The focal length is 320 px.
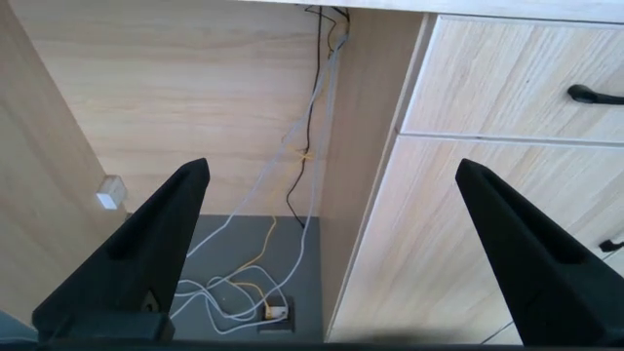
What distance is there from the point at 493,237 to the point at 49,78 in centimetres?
105.7

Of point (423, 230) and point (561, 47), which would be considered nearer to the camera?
point (561, 47)

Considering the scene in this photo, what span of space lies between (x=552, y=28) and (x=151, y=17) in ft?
2.501

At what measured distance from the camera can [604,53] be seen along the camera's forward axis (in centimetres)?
29.5

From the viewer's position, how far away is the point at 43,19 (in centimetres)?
74.4

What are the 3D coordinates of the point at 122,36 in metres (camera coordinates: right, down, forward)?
(-0.443, -0.342, 0.769)

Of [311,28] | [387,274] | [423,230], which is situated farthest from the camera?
[311,28]

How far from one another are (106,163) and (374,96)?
957mm

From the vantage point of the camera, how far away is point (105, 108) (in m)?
0.907

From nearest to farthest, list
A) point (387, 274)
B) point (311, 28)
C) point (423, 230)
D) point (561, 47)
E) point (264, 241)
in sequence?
1. point (561, 47)
2. point (423, 230)
3. point (387, 274)
4. point (311, 28)
5. point (264, 241)

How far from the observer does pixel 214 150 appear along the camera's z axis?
39.82 inches

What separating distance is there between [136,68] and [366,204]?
69.2 cm

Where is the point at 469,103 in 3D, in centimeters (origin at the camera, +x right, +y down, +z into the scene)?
(15.4, -7.9, 32.9)

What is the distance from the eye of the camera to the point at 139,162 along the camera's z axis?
105.0cm

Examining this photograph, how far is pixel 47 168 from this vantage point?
83.8 centimetres

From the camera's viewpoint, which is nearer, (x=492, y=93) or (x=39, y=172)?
(x=492, y=93)

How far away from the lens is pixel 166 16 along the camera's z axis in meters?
0.736

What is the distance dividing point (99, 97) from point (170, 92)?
0.192 m

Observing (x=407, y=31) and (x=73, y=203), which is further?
(x=73, y=203)

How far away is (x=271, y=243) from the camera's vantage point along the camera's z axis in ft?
3.780

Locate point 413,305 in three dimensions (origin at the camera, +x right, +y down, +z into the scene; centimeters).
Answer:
(20.8, 25.2, 69.2)

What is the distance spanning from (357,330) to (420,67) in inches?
26.41

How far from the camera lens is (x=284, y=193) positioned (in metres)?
1.149
